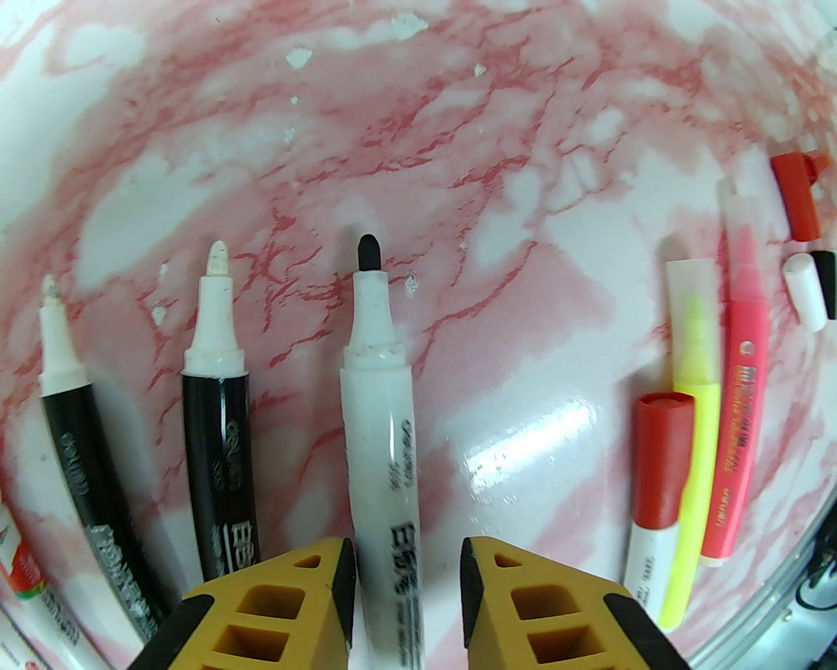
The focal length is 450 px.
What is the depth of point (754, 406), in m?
0.108
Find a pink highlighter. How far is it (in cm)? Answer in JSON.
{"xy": [741, 406], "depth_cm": 11.1}
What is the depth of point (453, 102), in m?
0.098
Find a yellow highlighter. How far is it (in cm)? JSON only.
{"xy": [706, 428], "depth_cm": 10.3}
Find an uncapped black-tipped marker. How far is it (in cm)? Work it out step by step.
Location: (380, 419)
Endpoints: (346, 454), (415, 450)
Size in the image = √((415 − 346)² + (454 − 450)²) = 69 px
Actual size ≈ 1.4 cm
Depth = focal length × actual size / size in the image = 450 × 1.4 / 69 = 9.1 cm
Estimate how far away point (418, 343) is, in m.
0.100
